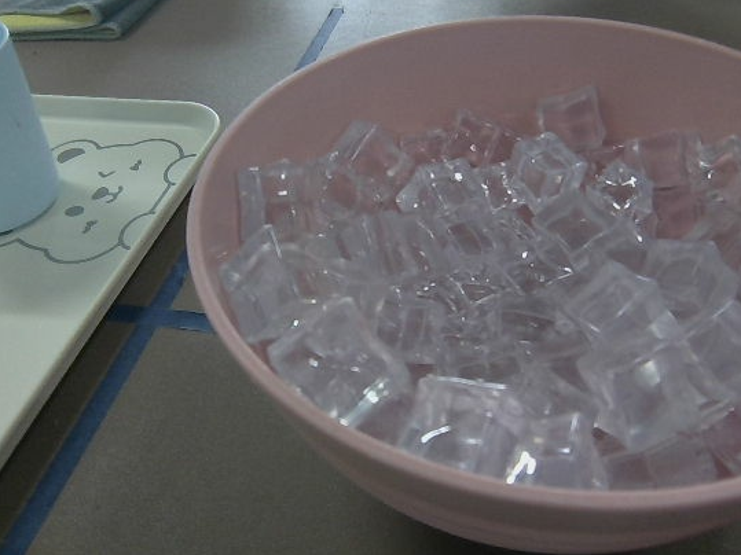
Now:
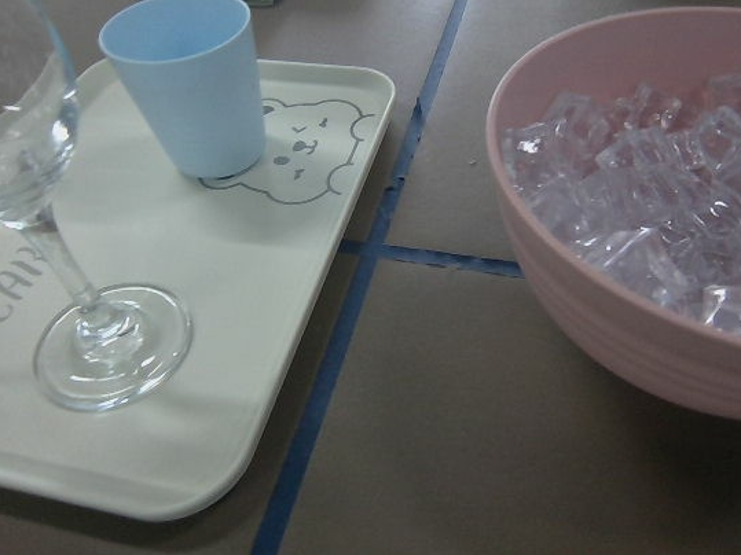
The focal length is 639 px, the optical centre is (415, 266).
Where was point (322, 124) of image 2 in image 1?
[134, 167]
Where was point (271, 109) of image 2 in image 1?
[81, 151]
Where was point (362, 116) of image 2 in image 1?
[182, 156]
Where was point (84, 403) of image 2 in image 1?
out of view
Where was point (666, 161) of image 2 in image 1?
[474, 201]
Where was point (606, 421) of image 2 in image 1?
[388, 537]
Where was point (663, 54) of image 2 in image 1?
[476, 73]
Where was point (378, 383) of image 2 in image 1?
[111, 495]
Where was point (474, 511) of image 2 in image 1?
out of view
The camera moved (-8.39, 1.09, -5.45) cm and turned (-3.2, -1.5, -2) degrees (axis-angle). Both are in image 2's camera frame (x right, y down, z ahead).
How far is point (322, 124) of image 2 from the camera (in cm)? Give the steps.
In image 1: (134, 167)
Lens distortion: small
Corrected for the turn = (134, 167) rotated by (3.2, 1.5, 2) degrees = (155, 122)
Disparity in x = 155 - 322 = -167 px
Pixels from centre = 155 - 415 = -260 px
Depth = (focal length · move right - pixels from centre · move ahead) / disparity = (639 · (-8.39) - (-260) · (-5.45)) / (-167) = (-5361.21 - 1417) / (-167) = -6778.21 / (-167) = 40.6 cm
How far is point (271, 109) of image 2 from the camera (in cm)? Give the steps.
In image 1: (81, 151)
Lens distortion: small
Corrected for the turn = (81, 151) rotated by (3.2, 1.5, 2) degrees = (103, 104)
Disparity in x = 103 - 271 = -168 px
Pixels from centre = 103 - 415 = -312 px
Depth = (focal length · move right - pixels from centre · move ahead) / disparity = (639 · (-8.39) - (-312) · (-5.45)) / (-168) = (-5361.21 - 1700.4) / (-168) = -7061.61 / (-168) = 42.0 cm
